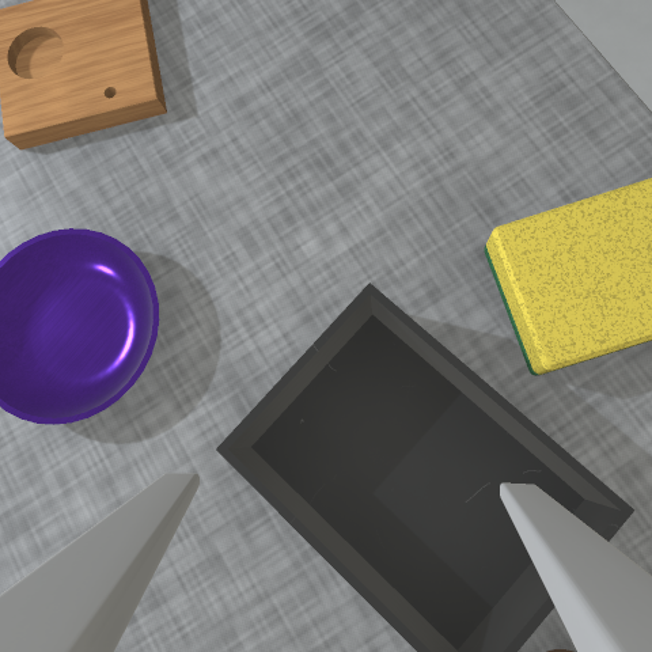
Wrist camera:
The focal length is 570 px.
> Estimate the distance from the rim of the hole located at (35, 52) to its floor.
Approx. 7 mm
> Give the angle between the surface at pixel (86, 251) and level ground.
Approx. 43 deg
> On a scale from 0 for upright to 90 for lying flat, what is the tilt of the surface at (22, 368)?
Approx. 58 deg
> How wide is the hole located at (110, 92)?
Approx. 7 mm
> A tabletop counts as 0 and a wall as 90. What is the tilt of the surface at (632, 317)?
Approx. 0 deg
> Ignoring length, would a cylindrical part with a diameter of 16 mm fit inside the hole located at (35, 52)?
Yes
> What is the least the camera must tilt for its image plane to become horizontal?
Approx. 13 deg
